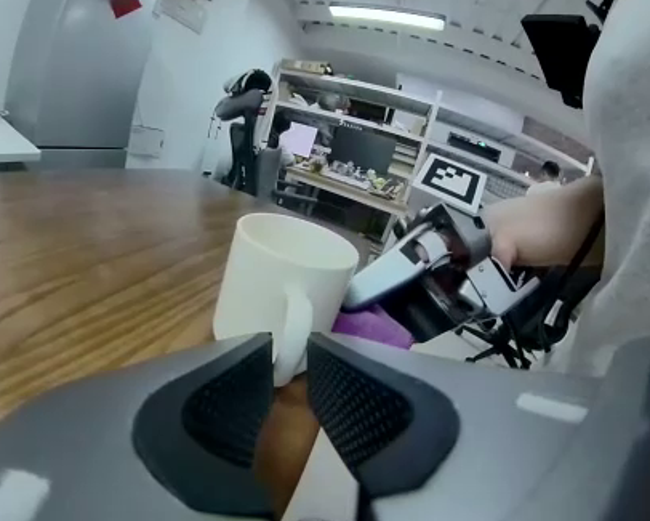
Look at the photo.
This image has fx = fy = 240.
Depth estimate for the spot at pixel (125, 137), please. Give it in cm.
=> 93 cm
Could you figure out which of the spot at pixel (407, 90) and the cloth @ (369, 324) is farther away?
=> the spot at pixel (407, 90)
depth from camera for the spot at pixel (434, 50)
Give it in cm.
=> 262 cm
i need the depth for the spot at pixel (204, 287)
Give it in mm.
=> 227 mm
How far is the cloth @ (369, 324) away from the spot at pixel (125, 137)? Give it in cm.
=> 151 cm
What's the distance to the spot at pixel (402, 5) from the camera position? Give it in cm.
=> 195 cm
